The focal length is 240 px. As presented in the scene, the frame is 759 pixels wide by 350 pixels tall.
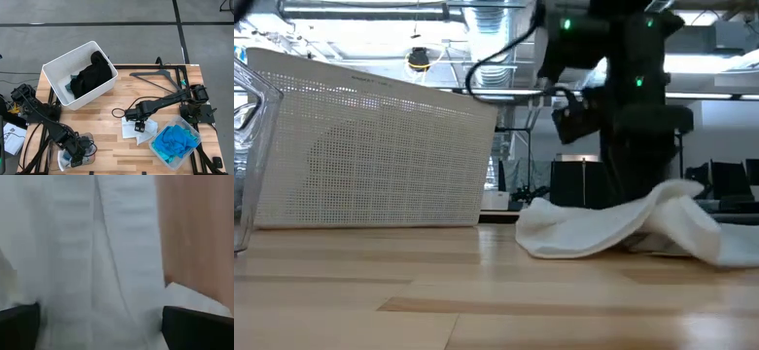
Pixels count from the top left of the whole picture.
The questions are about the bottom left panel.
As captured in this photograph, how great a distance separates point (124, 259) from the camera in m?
0.118

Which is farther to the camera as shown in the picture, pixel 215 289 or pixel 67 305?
pixel 215 289

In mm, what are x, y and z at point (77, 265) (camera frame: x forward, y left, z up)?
(113, 18, -1)

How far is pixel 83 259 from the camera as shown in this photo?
0.369ft

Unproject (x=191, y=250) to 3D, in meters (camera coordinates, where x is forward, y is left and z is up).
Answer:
(0.134, -0.038, 0.006)

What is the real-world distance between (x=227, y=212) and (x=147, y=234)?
0.140 ft

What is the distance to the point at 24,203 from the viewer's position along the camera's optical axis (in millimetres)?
107

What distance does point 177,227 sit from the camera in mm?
129

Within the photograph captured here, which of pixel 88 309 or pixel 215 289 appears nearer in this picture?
pixel 88 309

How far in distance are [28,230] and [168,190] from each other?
6.9 cm

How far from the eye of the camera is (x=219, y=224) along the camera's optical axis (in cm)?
13.2

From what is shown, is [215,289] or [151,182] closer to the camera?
[151,182]

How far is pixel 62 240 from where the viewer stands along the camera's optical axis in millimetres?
110

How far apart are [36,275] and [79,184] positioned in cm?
4.6

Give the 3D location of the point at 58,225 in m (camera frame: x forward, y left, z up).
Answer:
(0.109, 0.026, 0.017)

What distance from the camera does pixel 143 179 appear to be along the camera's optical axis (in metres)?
0.116

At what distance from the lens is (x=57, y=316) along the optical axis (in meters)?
0.117

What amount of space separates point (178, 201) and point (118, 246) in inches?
1.48

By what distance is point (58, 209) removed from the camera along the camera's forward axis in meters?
0.108

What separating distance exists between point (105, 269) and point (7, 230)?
4.9 centimetres

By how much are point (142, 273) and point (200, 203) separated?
4.4 cm
